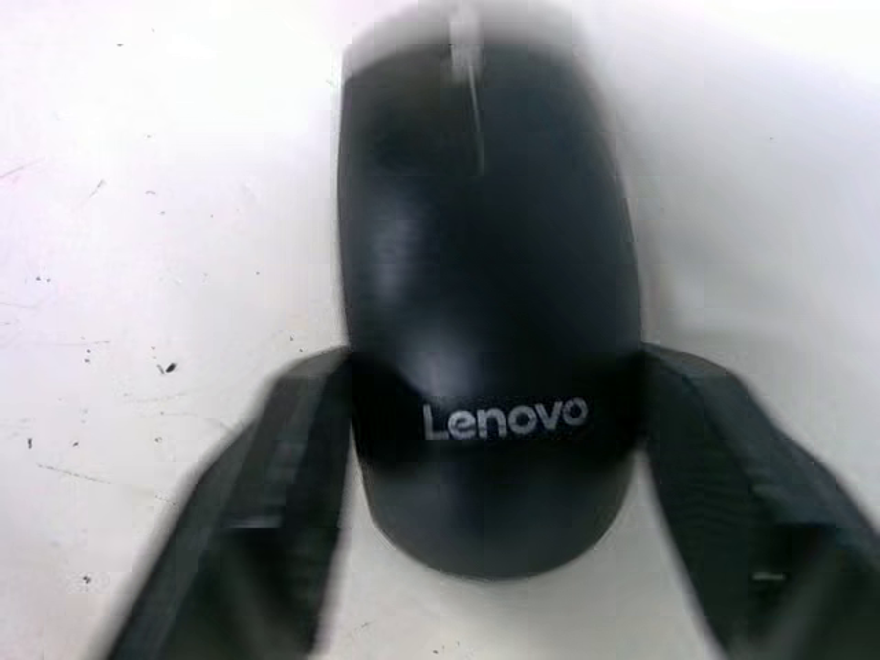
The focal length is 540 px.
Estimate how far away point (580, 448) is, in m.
0.08
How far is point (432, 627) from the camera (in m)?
0.09
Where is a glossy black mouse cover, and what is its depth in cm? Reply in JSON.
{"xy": [490, 282], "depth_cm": 8.4}
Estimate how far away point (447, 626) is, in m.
0.09
